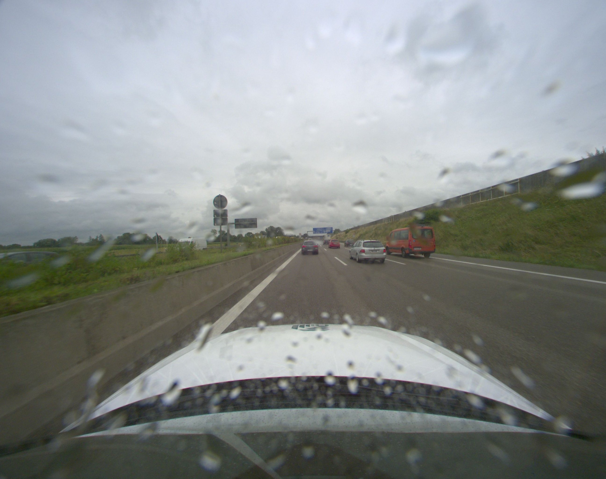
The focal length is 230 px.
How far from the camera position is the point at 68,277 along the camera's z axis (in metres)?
3.94

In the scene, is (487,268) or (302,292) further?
(487,268)

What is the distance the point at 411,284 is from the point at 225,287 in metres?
5.83

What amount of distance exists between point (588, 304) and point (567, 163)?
27323 millimetres

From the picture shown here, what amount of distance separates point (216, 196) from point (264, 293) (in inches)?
296

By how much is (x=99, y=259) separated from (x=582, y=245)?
78.4ft

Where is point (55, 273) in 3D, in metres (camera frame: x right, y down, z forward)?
(-4.36, 0.59, 3.92)

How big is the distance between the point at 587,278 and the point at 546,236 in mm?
12244

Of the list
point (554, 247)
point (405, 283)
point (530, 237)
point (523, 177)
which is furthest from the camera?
point (523, 177)

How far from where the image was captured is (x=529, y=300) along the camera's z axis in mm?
5420

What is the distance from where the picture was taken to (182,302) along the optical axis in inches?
162

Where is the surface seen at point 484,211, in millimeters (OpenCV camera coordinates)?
(22778, -3404, 29145)

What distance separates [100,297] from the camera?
2.60 metres

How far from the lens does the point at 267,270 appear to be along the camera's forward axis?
36.4ft

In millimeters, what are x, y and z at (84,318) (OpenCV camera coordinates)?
(-2388, 854, 2431)

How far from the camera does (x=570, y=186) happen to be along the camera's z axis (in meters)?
20.4

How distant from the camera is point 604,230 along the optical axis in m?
13.9

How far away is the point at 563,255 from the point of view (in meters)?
14.6

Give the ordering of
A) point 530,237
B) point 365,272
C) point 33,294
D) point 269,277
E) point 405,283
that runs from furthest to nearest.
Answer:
1. point 530,237
2. point 365,272
3. point 269,277
4. point 405,283
5. point 33,294

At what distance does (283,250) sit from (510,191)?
98.5 feet

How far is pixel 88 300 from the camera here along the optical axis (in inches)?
97.9

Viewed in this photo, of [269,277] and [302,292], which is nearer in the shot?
[302,292]

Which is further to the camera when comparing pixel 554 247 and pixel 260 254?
pixel 554 247
